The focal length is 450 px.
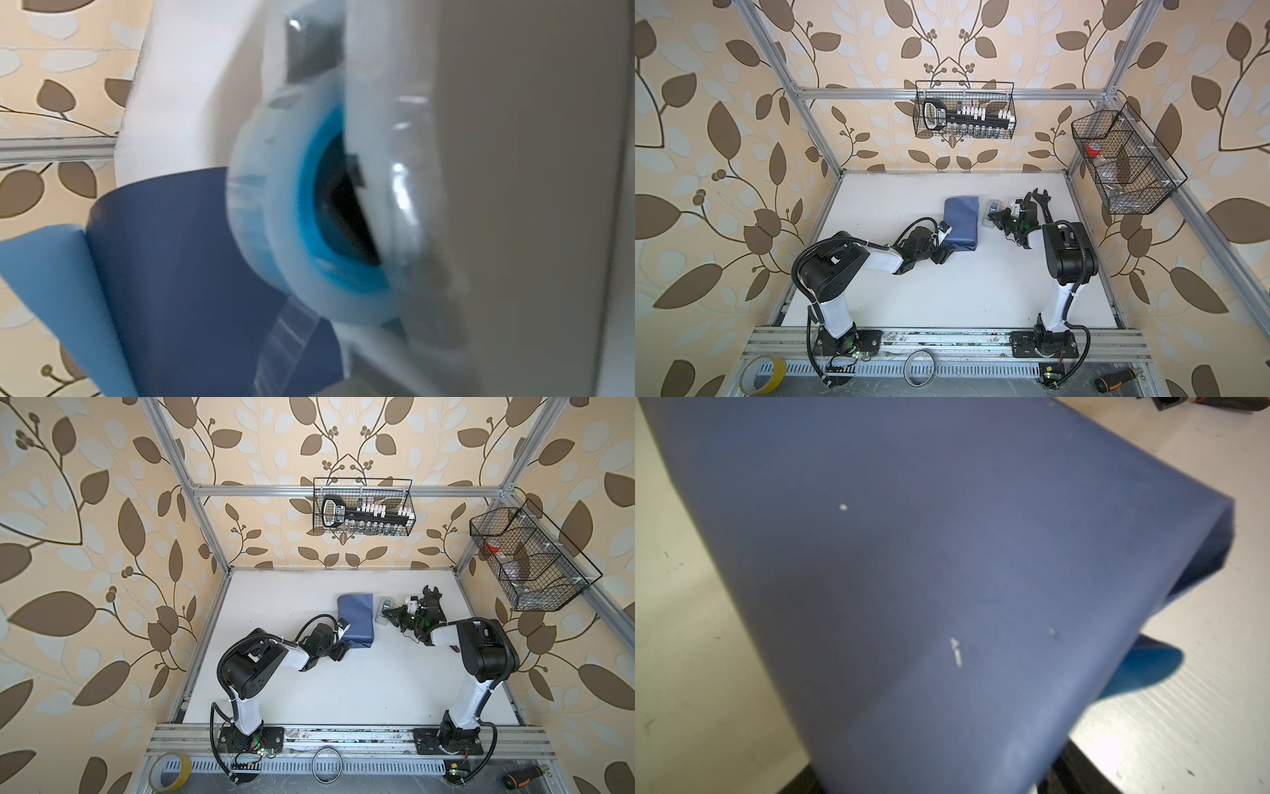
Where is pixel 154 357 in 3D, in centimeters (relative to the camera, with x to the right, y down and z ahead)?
(-5.2, 4.7, 13.7)

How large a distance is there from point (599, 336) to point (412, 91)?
0.208 ft

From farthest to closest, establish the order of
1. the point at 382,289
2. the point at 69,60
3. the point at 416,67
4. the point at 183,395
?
the point at 69,60
the point at 183,395
the point at 382,289
the point at 416,67

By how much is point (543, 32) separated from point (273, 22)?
53mm

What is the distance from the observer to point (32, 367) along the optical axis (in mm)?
692

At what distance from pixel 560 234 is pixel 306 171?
47mm

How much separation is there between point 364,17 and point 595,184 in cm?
5.1

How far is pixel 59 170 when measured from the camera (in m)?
0.77

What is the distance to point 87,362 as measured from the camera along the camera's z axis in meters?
0.13

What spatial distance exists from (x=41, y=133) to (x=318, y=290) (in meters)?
0.81

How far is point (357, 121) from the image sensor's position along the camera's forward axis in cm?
7.7

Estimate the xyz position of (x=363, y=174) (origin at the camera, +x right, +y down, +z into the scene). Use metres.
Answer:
(0.008, -0.004, 0.080)

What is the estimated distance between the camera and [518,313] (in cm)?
8.6

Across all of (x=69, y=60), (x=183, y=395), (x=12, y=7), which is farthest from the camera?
(x=69, y=60)

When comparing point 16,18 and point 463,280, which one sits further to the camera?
point 16,18

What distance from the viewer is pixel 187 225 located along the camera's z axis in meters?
0.14

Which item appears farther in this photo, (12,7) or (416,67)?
(12,7)

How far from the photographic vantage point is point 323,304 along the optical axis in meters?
0.09

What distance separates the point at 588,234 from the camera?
0.295 feet

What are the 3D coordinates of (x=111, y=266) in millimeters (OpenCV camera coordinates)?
(-73, 23, 150)

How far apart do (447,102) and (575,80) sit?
0.03 m

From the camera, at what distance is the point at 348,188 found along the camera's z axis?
0.08 metres

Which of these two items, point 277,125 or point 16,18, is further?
point 16,18
